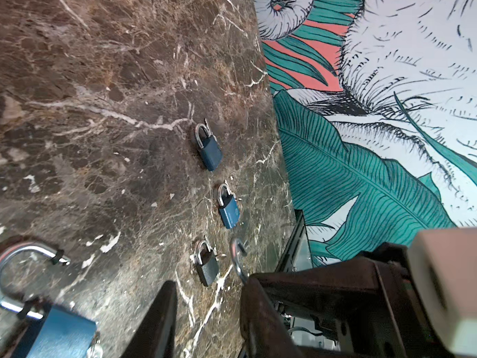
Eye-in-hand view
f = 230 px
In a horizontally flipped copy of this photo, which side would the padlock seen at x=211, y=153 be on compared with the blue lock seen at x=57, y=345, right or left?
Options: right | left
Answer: left
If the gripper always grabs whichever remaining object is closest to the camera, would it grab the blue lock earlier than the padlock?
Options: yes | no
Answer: yes
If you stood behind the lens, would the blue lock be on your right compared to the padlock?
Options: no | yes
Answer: no
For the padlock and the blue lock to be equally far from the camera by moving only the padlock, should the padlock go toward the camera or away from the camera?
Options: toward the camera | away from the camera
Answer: toward the camera
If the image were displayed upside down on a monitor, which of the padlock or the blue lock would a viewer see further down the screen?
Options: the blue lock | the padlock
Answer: the padlock
